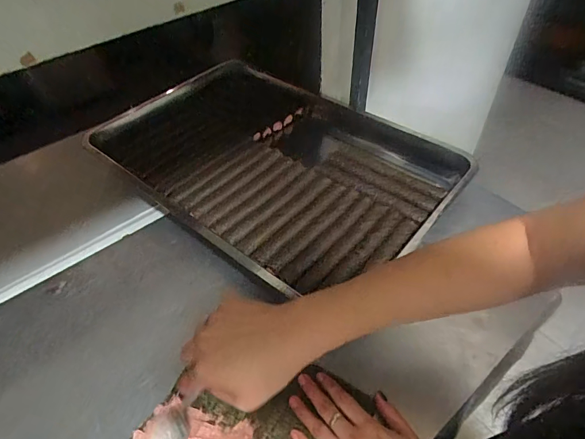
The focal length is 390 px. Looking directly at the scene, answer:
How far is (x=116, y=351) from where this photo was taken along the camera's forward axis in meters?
0.50

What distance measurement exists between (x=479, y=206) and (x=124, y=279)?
0.55 m

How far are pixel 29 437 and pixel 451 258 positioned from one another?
1.576 ft

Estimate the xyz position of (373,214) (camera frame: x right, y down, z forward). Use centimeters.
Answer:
(12.2, -0.8, 59.0)

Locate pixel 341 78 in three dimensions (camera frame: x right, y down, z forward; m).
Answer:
(0.103, -0.298, 0.827)

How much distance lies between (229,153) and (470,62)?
34.71 inches

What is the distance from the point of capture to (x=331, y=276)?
0.52 m

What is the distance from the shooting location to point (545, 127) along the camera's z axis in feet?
4.71

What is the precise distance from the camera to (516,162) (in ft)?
5.01

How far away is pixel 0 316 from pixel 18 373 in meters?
0.09

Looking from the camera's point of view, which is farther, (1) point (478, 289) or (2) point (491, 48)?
(2) point (491, 48)

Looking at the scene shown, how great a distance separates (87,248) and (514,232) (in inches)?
22.38

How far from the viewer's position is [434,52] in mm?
1069

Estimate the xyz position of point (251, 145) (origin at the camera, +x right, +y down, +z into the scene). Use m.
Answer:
(-0.076, -0.137, 0.720)

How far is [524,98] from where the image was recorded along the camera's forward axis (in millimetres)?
1347

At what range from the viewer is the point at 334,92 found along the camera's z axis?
86.0 cm

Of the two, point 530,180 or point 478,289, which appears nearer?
point 478,289

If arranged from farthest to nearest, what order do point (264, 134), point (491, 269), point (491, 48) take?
1. point (491, 48)
2. point (264, 134)
3. point (491, 269)

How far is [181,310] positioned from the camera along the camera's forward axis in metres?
0.53

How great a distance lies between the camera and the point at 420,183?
635 millimetres

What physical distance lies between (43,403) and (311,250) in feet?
1.21

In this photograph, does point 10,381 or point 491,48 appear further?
point 491,48

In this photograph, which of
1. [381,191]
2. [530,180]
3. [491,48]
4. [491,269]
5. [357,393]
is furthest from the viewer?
[530,180]
